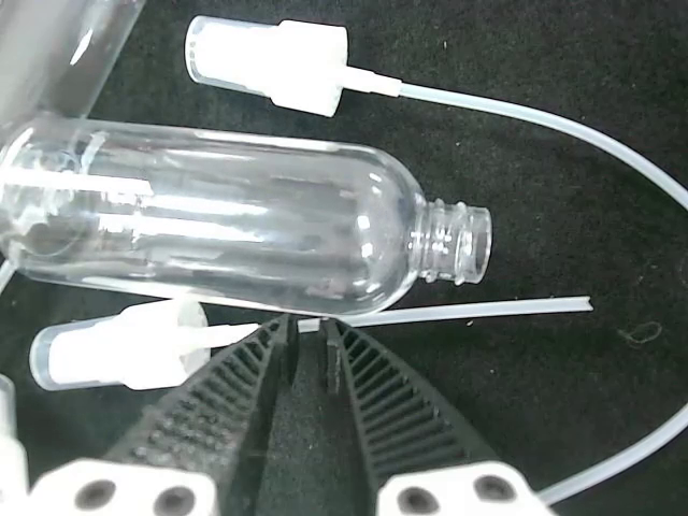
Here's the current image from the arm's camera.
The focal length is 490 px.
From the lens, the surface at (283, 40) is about 137mm away.
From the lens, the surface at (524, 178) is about 154mm away.
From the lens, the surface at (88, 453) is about 148mm away.
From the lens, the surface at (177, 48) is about 162mm away.
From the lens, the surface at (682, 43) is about 149mm away.
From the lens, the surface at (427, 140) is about 156mm away.
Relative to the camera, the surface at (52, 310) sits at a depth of 150mm.
